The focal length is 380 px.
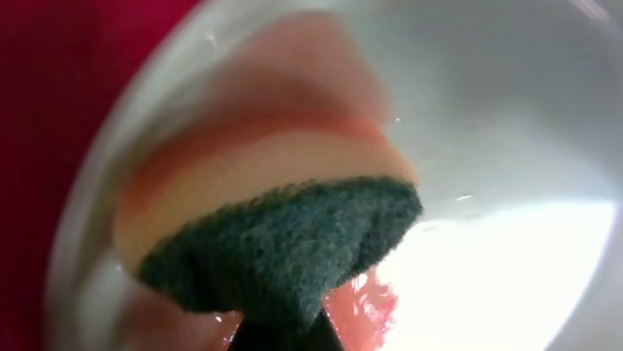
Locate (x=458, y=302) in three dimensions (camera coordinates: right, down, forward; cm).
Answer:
(4.7, 4.0, 12.4)

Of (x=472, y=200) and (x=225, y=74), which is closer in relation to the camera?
(x=225, y=74)

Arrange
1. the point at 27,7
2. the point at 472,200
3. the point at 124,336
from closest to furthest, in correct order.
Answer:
the point at 27,7
the point at 124,336
the point at 472,200

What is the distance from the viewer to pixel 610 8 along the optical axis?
0.105 metres

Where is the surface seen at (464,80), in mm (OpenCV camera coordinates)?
(39, -24, 98)

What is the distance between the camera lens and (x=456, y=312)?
12.5 centimetres

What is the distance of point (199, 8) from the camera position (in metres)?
0.072

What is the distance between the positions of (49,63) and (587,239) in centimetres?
16.6

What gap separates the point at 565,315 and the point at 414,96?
112 millimetres

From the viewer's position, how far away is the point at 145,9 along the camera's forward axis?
0.228ft

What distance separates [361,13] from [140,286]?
0.258 feet

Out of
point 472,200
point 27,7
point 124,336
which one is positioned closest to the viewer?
point 27,7

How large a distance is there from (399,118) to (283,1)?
0.129ft

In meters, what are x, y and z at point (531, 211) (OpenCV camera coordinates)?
(0.068, 0.011, 0.121)

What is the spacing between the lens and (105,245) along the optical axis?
7.9cm

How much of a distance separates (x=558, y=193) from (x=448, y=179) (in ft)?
0.143

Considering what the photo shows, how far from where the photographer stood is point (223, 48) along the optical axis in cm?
7.7

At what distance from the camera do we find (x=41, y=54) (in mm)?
68

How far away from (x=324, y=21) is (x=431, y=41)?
0.028 metres

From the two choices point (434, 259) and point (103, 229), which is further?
point (434, 259)

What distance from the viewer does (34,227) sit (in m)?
0.073

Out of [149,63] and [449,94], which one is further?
[449,94]

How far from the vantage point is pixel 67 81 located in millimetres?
69
